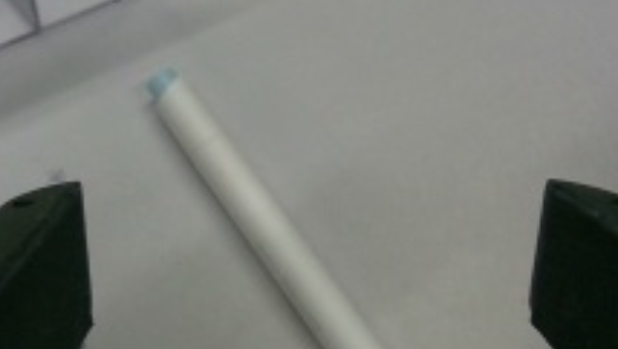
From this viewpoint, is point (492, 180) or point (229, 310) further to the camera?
point (492, 180)

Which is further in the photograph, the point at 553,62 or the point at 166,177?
the point at 553,62

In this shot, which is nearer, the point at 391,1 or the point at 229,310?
the point at 229,310

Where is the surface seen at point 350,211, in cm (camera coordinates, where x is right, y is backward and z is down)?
(1.2, -18.9, 1.1)

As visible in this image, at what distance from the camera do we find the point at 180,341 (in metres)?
0.16

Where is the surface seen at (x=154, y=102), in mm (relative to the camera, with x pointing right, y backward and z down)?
(-48, -193, -22)

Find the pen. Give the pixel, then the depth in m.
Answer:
(316, 289), 0.163 m

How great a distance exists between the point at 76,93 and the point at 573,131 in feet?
0.55

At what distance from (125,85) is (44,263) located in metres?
0.12

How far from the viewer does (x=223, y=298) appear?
167 mm

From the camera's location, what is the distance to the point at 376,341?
0.16 m

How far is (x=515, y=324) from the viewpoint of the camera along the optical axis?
183mm

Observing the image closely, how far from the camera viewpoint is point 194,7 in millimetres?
216

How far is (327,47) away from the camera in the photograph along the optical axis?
8.66 inches

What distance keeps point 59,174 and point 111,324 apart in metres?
0.05

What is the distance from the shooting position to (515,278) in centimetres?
19.1

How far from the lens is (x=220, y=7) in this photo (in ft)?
0.72
